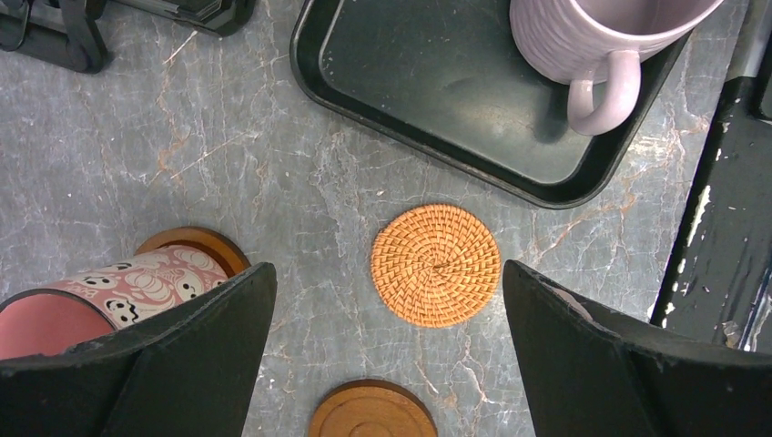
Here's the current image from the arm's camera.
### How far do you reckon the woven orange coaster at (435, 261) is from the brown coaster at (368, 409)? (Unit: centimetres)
13.6 cm

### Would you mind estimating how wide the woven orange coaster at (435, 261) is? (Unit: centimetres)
9.8 cm

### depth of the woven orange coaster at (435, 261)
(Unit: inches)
11.9 in

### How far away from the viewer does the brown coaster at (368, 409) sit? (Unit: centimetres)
32.2 cm

